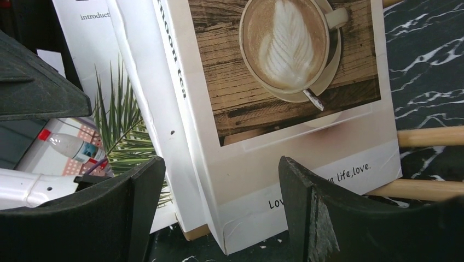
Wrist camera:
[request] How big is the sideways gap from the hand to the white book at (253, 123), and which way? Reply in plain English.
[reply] For the white book at (253, 123): 0.9in to the right.
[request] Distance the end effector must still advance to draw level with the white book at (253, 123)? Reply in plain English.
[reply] About 0.8in.
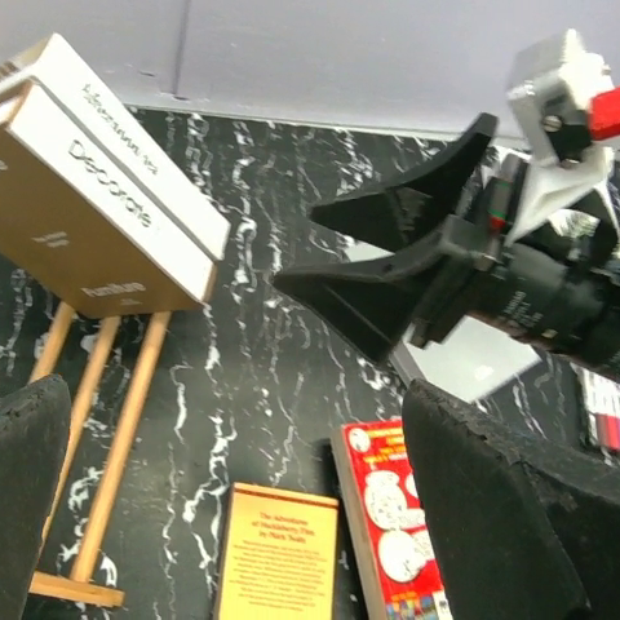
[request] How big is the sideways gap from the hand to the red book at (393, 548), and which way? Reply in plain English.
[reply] For the red book at (393, 548): 5.6in to the right.
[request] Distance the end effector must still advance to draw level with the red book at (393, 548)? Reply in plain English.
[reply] About 3.3in.
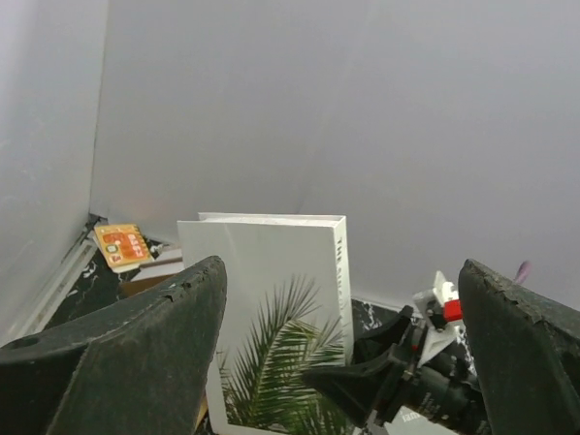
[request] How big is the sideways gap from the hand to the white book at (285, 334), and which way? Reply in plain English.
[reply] For the white book at (285, 334): 2.5in to the left.
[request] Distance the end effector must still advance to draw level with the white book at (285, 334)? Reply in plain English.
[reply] About 4.0in.
